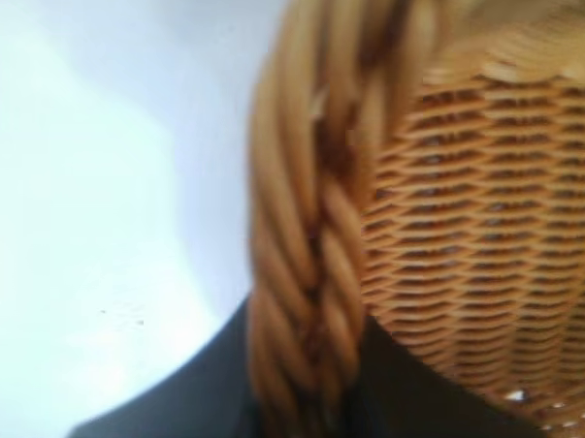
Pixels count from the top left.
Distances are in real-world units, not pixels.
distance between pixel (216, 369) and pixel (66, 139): 3.5in.
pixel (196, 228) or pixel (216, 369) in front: Pixel (216, 369).
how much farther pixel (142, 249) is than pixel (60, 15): 1.1in.
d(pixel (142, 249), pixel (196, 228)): 0.7in.
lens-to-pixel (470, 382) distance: 6.9in.
